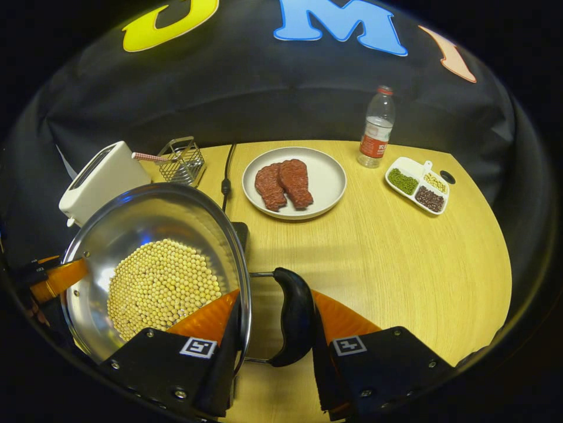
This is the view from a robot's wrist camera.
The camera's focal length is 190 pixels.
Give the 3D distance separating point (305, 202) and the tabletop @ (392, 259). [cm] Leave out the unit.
19.6
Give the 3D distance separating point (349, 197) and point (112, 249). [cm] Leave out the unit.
43.0
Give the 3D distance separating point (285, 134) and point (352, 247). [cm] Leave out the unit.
39.6
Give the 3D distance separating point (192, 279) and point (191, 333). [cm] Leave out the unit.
12.3
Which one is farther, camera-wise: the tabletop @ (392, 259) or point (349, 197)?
point (349, 197)
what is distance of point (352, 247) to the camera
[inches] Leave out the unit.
11.6
